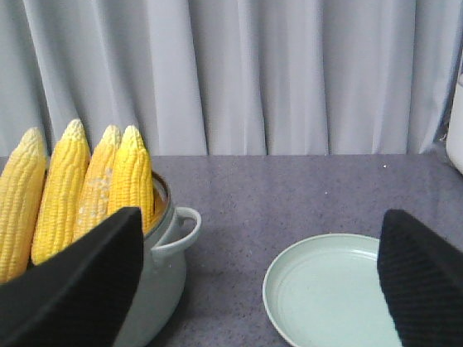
(1) Considering the location of the plate at (323,293), what displacement along the camera's left/right, up/down and forward/back would the corn at (54,230) need to reach it? Answer in centimeters.
Solution: right 30.6 cm, then down 8.2 cm, then forward 2.9 cm
(2) would the gripper's fingertips end up beyond the pot at (162,278) after going 10 cm forward? Answer yes or no.
Solution: no
(3) In the photo, is the pot at (162,278) right or left of the plate at (323,293)?
Solution: left
(4) From the camera's view, compared with the cob, is the plate at (323,293) right or left?
Solution: right
(5) To place the cob at the plate at (323,293), would a person move it down or up in the picture?
Solution: down
